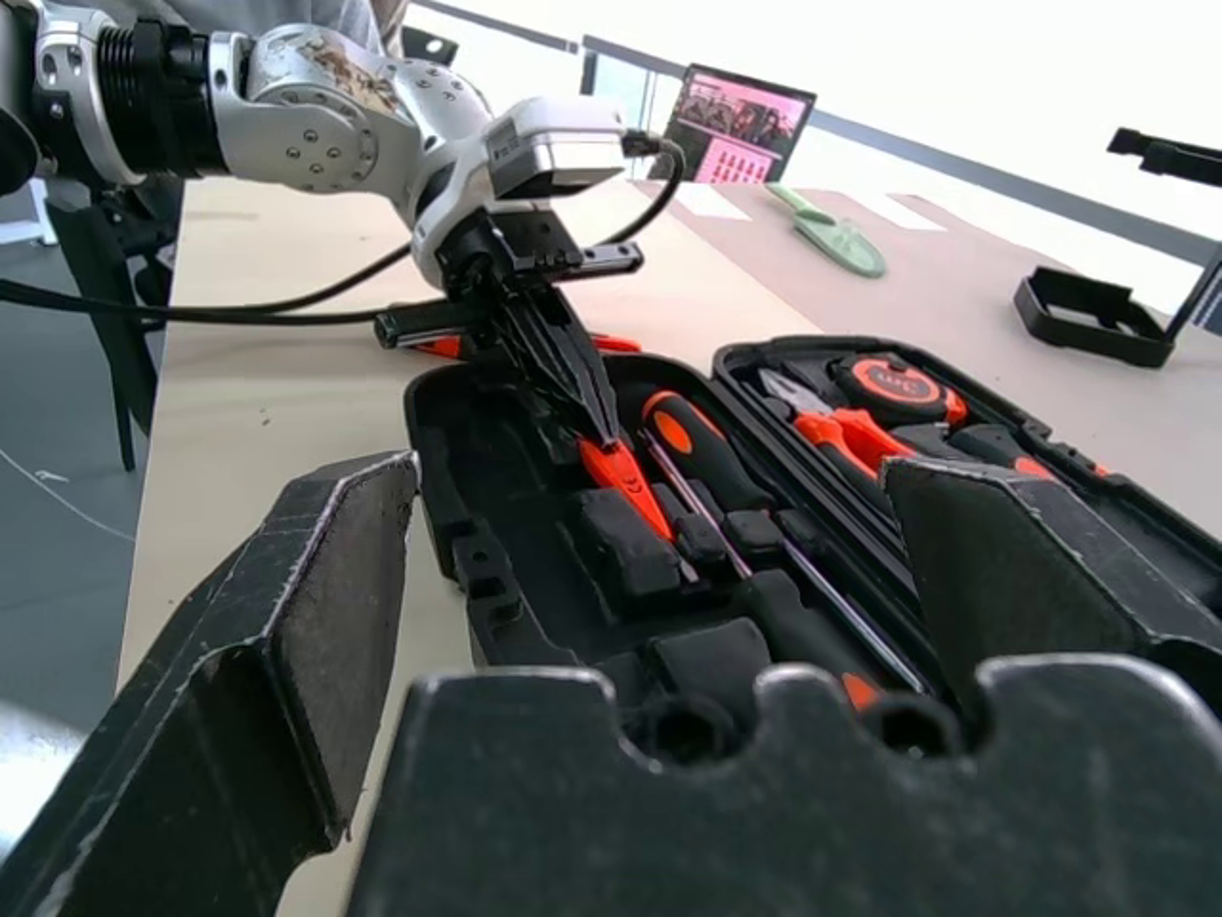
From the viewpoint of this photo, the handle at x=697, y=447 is 30.7 centimeters away.
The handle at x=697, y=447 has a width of 2.3 centimeters.
